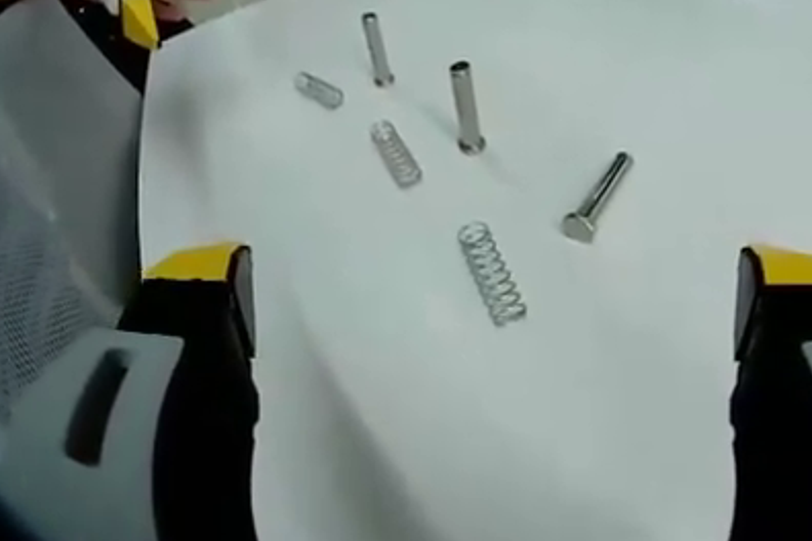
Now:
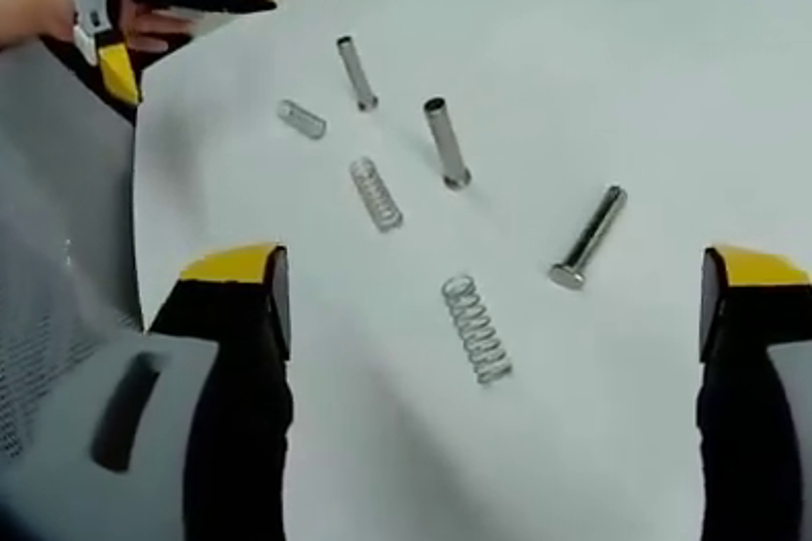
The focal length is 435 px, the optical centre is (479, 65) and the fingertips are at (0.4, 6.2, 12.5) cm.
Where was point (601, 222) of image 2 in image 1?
[610, 181]
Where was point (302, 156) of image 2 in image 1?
[319, 123]
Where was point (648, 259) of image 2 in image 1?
[654, 217]
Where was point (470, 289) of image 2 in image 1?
[486, 237]
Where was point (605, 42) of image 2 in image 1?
[612, 37]
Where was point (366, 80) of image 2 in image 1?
[385, 58]
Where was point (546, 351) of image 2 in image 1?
[559, 297]
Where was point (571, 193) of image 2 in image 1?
[580, 159]
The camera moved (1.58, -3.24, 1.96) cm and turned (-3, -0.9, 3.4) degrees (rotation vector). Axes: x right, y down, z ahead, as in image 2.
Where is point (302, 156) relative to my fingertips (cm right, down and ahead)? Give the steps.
Match in image 1: (319, 123)
Lens distortion: too large to triangulate
Depth ≈ 29.1 cm
Right of the camera ≈ -12.8 cm
Down from the camera ≈ 6.6 cm
Offset = (right, down, depth) - fingertips = (-12.8, 6.6, 29.1) - (0.4, 6.2, 12.5) = (-13.2, 0.4, 16.6) cm
Between the fingers? no
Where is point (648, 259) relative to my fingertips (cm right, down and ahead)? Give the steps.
Match in image 1: (654, 217)
Lens distortion: too large to triangulate
Depth ≈ 18.4 cm
Right of the camera ≈ 8.2 cm
Down from the camera ≈ 9.4 cm
Offset = (right, down, depth) - fingertips = (8.2, 9.4, 18.4) - (0.4, 6.2, 12.5) = (7.8, 3.2, 5.9) cm
Between the fingers? no
